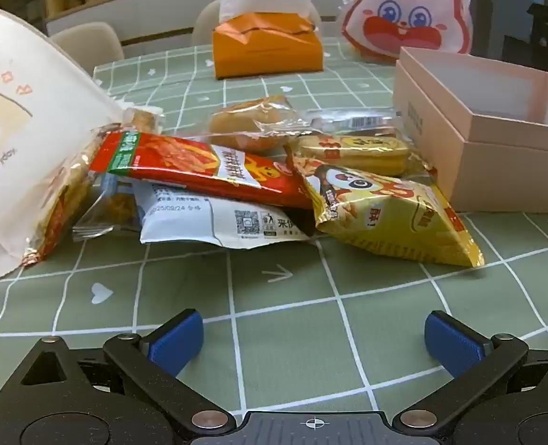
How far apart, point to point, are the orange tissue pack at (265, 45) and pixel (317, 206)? Approx. 14.5 inches.
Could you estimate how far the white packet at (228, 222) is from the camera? Approx. 6.9 inches.
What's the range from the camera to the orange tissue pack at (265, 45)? Approx. 17.5 inches.
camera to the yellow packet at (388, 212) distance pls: Approx. 6.4 inches.
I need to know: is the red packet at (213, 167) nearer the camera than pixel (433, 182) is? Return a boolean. True
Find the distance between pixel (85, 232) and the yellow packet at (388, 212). Approx. 7.2 inches.
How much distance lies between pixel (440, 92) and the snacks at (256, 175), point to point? Approx. 5.6 inches.
